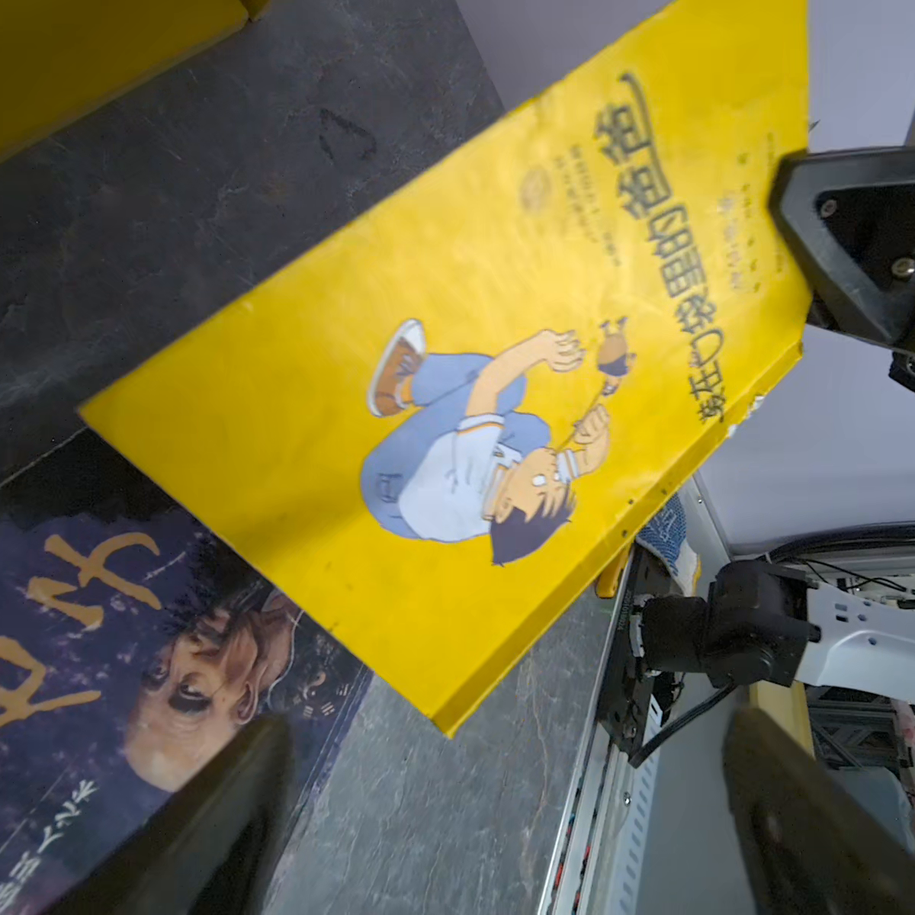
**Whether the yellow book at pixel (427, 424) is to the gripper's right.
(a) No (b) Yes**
a

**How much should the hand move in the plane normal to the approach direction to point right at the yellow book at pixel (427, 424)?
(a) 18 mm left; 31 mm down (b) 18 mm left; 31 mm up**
b

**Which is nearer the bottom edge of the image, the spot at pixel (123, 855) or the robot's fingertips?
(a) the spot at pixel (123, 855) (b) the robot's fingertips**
a

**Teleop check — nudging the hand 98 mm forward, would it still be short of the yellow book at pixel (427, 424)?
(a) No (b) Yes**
a

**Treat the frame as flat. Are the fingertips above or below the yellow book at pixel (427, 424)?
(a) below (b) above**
a

